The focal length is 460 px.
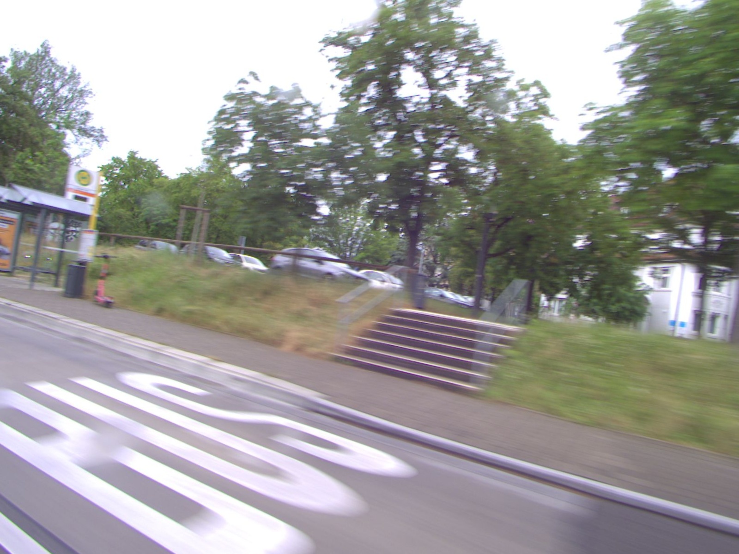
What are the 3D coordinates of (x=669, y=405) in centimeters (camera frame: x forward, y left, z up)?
(620, -417, -172)

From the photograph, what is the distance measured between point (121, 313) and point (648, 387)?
419 inches

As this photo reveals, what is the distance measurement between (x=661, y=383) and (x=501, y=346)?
7.93 ft

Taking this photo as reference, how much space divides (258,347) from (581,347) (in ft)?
18.7

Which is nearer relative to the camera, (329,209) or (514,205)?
(329,209)

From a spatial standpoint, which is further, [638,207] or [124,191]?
[124,191]

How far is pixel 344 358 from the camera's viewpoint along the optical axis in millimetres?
8015

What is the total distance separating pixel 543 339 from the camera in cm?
809

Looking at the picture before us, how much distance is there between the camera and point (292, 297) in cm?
1073

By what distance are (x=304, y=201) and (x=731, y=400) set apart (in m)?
8.86

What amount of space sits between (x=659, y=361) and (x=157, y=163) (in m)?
65.1

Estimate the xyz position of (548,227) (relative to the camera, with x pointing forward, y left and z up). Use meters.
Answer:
(19.73, -7.80, 2.06)

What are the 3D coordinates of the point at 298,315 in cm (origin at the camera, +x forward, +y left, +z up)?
(1007, 157, -81)

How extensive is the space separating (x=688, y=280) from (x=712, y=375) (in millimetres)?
35718

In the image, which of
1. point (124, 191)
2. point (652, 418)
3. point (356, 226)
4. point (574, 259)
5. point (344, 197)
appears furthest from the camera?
point (124, 191)

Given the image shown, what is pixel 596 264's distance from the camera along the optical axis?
2294 centimetres

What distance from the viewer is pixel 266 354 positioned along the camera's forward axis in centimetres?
771

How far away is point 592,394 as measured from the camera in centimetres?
665

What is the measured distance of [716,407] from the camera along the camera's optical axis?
6215 millimetres

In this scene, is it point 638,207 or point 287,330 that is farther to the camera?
point 638,207

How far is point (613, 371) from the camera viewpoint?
23.6ft

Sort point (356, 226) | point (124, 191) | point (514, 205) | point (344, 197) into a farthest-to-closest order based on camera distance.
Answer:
point (124, 191)
point (356, 226)
point (514, 205)
point (344, 197)

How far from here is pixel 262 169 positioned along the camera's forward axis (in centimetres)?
1042
